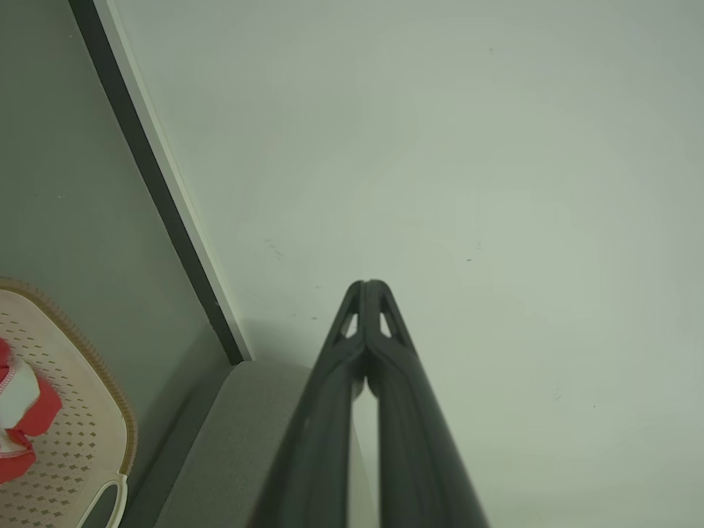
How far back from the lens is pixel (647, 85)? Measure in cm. 47.6
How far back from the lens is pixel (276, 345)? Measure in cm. 82.7
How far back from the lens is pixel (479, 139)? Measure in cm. 53.7
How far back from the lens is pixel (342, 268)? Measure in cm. 71.3
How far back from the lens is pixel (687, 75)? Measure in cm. 46.3
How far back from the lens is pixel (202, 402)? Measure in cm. 75.7
